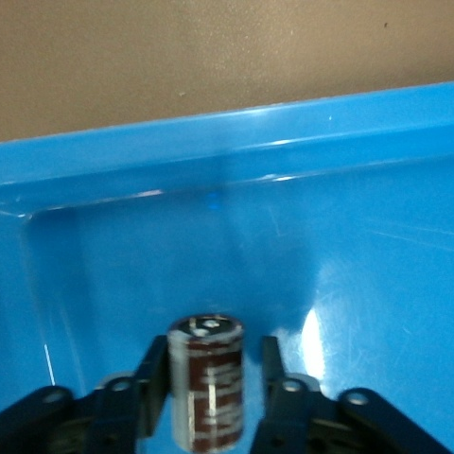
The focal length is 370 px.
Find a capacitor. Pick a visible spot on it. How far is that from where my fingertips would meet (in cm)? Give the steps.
Where the fingertips would meet: at (215, 369), depth ~ 16.4 cm
Capacitor: at (204, 342), depth ~ 13.0 cm
Ahead = object depth - fingertip depth = 13.0 - 16.4 = -3.4 cm
Right of the fingertips ~ -0.2 cm
Down from the fingertips ~ -2.3 cm
Total distance = sqrt(ahead**2 + right**2 + down**2) = sqrt((-3.4)**2 + (-0.2)**2 + (-2.3)**2) = 4.1 cm
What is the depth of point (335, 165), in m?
0.153
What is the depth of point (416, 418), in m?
0.170
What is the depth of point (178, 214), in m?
0.156
